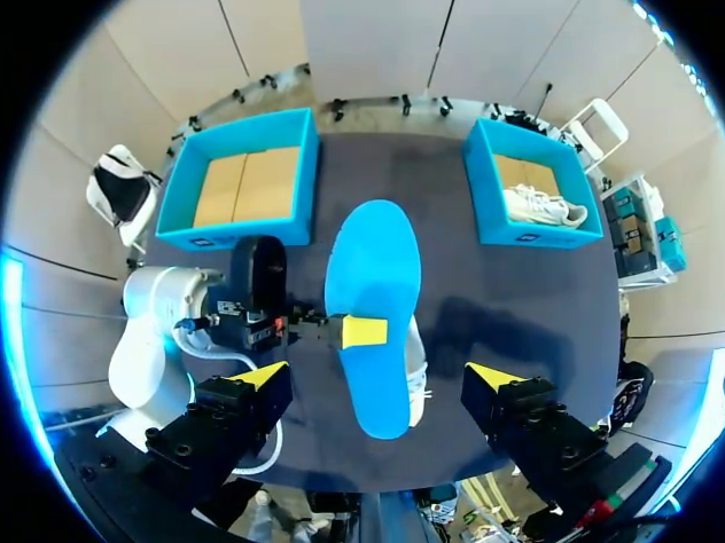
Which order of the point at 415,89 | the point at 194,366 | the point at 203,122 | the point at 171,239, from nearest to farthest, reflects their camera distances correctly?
the point at 171,239 → the point at 194,366 → the point at 415,89 → the point at 203,122

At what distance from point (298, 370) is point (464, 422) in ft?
1.355

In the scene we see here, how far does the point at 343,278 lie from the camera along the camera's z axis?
0.732 ft

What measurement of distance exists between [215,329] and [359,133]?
615 millimetres

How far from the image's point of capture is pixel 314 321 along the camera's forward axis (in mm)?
203

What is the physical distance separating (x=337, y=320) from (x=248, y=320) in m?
0.076

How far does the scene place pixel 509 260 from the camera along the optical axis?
1.758 feet

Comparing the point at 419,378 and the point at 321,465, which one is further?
the point at 321,465

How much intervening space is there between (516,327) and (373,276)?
1.602ft

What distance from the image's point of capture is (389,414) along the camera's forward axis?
0.728ft

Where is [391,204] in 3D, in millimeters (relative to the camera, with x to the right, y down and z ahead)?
(29, -69, 240)

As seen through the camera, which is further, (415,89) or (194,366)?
(415,89)

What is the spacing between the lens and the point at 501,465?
427 millimetres

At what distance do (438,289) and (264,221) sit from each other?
15.41 inches

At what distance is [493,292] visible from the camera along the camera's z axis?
52.2 centimetres

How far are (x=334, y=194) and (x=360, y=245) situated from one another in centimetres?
38.3

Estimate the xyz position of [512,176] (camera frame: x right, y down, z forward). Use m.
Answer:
(0.436, -0.285, 0.575)

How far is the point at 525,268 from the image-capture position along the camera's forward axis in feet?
1.744

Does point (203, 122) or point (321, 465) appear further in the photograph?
point (203, 122)

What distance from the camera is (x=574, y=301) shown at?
512mm

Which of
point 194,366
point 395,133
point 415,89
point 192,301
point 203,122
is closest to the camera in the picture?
point 192,301

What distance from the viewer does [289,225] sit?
0.424 meters

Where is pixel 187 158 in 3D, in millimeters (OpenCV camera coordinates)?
(-484, -312, 480)
